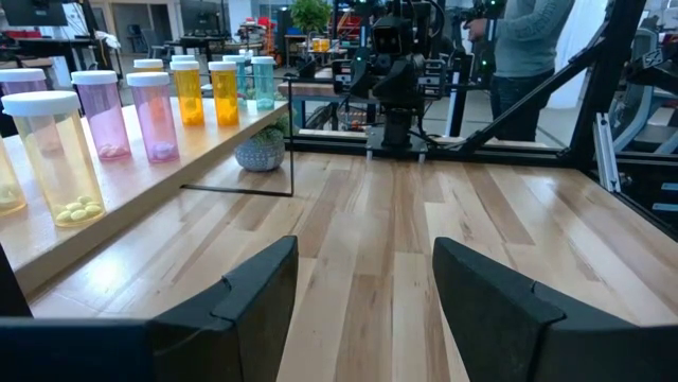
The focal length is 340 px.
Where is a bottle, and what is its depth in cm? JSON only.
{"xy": [43, 110], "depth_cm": 15.6}
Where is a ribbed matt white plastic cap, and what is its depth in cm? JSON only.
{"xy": [154, 79], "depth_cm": 23.7}
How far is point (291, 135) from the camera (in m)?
0.617
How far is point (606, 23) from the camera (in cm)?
57.6
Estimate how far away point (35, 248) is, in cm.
15.2
